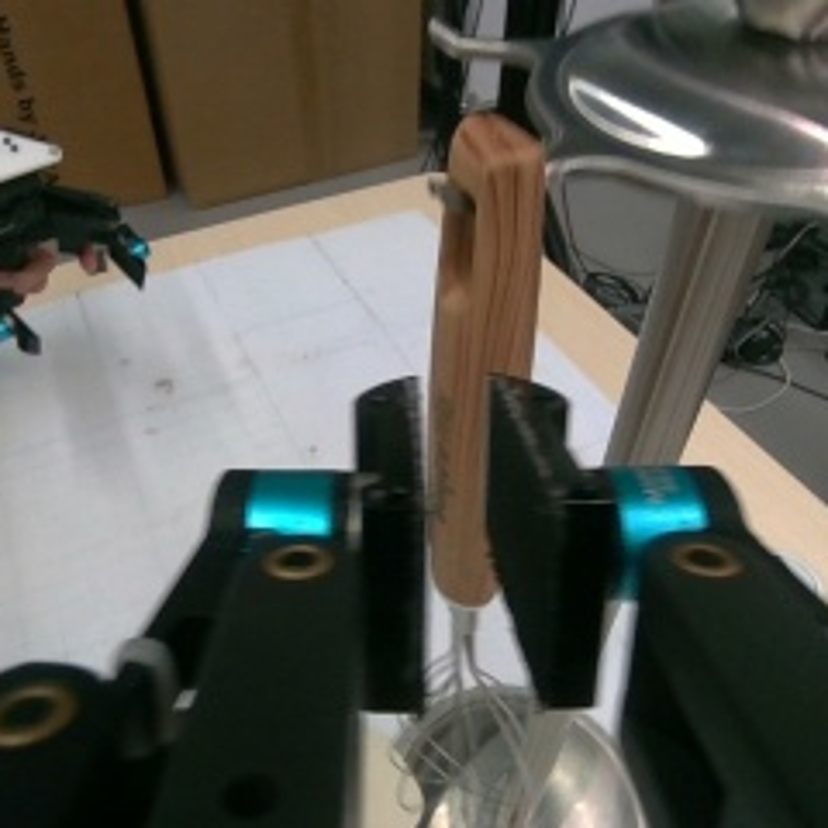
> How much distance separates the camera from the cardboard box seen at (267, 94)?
1998 mm
